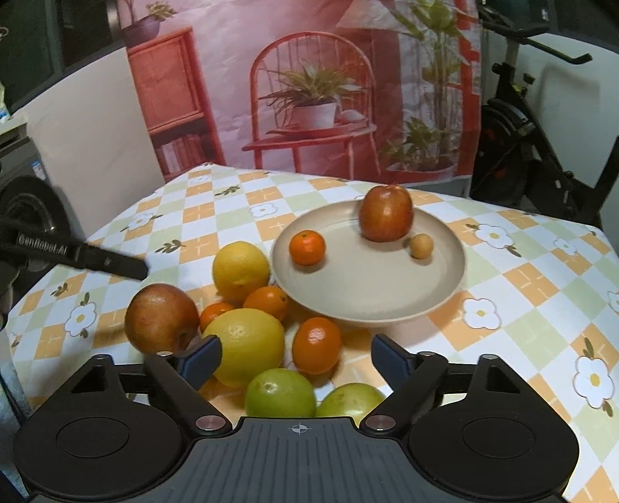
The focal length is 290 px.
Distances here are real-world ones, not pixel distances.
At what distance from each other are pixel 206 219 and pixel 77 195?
108.4 cm

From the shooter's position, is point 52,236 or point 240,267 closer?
point 52,236

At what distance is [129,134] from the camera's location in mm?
945

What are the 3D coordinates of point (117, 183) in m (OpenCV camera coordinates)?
(-0.797, -0.385, 1.054)

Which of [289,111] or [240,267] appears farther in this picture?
[289,111]

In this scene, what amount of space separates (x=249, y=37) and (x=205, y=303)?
78.4cm

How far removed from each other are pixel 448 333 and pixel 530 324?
0.091 m

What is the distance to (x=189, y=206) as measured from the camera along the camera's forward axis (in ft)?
1.554

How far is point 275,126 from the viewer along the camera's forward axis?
32.68 inches

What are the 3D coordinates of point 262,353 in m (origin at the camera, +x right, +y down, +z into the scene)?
(-0.024, 0.055, 0.186)

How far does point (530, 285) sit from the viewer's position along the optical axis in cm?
23.4

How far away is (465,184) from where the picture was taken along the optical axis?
111.7 centimetres

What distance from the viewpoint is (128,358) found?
239mm

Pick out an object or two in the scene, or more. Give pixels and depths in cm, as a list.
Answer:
- red apple (384,218): 28.6 cm
- beige plate (368,293): 26.2 cm
- printed backdrop (309,96): 78.6 cm
- mandarin (307,247): 28.6 cm
- small tan fruit (421,245): 27.4 cm

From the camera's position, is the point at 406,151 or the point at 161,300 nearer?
the point at 161,300

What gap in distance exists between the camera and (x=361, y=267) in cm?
29.1

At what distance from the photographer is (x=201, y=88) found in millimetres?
692

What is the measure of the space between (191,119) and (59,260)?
775 millimetres
